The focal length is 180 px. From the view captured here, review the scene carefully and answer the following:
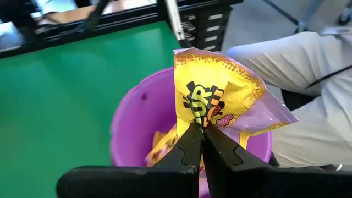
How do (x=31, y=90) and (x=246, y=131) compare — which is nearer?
(x=246, y=131)

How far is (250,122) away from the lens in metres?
0.119

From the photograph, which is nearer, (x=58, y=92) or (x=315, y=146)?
(x=58, y=92)

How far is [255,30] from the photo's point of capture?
1845 mm

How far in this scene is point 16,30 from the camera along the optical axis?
1.420 ft

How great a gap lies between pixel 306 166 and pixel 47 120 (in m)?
0.635

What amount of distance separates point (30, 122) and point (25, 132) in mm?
22

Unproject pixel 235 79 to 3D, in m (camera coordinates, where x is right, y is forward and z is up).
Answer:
(0.035, 0.108, 0.013)

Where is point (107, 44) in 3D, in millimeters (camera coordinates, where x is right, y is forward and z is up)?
(-187, 479, 152)

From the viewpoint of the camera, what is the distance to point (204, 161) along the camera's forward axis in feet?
0.296

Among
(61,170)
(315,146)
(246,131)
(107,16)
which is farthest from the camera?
(107,16)

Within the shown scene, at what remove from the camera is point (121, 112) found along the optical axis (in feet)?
0.697

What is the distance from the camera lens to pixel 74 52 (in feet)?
1.517

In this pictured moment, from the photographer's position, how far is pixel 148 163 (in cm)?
24.6

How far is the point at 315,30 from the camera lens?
1.732 metres

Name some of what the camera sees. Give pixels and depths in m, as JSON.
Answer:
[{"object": "yellow candy", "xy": [211, 94], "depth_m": 0.104}]

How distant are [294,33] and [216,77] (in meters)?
2.171

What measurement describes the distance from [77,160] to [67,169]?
0.020 m
